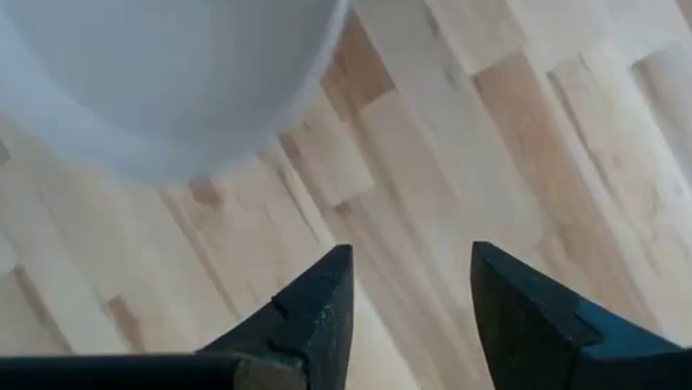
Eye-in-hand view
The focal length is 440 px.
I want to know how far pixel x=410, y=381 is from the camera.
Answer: 31.6 cm.
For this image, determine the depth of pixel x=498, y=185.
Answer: 29.2 cm.
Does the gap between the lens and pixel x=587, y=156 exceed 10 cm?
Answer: Yes.
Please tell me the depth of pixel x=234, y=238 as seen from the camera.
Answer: 32.2 cm.
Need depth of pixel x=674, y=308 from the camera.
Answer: 28.4 cm.
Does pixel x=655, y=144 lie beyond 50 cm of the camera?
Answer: No.
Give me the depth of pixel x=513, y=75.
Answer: 28.3 cm.
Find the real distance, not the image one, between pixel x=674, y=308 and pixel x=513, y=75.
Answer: 19.0 cm.
